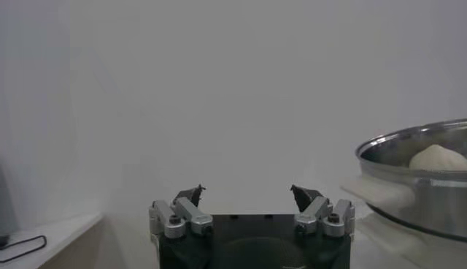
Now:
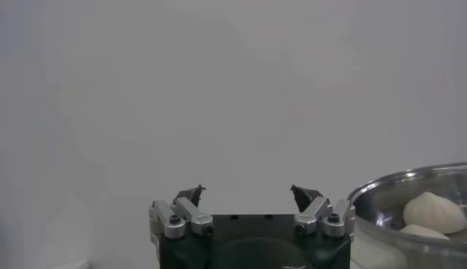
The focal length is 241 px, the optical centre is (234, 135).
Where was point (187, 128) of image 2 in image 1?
[198, 86]
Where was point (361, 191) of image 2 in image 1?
[371, 144]
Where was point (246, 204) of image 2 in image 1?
[255, 162]
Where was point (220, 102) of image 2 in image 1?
[231, 60]
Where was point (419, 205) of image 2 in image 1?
[426, 157]
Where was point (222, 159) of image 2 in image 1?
[232, 118]
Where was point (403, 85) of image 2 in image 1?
[420, 44]
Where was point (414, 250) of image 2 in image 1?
[421, 184]
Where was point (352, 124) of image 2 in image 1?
[363, 85]
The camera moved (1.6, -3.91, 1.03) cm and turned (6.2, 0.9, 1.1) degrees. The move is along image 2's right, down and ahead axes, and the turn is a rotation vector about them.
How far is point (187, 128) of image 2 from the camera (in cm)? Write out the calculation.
Match in image 1: (198, 86)
Lens distortion: small
With the camera's turn undone = (198, 86) rotated by (-6.2, -0.9, -1.1) degrees = (194, 113)
Shift in y = 113 - 128 = -15 px
Pixels from centre = 113 - 135 = -22 px
Depth = (focal length · move down - pixels from centre · move ahead) / shift = (241 · (-3.91) - (-22) · 1.03) / (-15) = (-942.31 - (-22.66)) / (-15) = -919.65 / (-15) = 61.3 cm
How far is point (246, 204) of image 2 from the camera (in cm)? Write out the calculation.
Match in image 1: (255, 162)
Lens distortion: small
With the camera's turn undone = (255, 162) rotated by (-6.2, -0.9, -1.1) degrees = (252, 188)
Shift in y = 188 - 204 = -16 px
Pixels from centre = 188 - 135 = 53 px
Depth = (focal length · move down - pixels from centre · move ahead) / shift = (241 · (-3.91) - 53 · 1.03) / (-16) = (-942.31 - 54.59) / (-16) = -996.9 / (-16) = 62.3 cm
